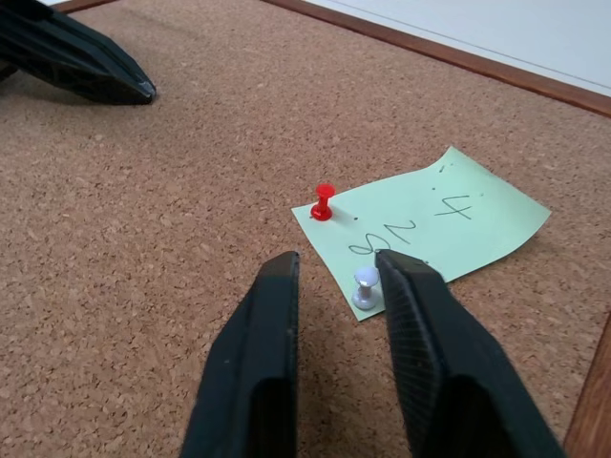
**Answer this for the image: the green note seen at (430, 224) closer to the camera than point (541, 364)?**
nope

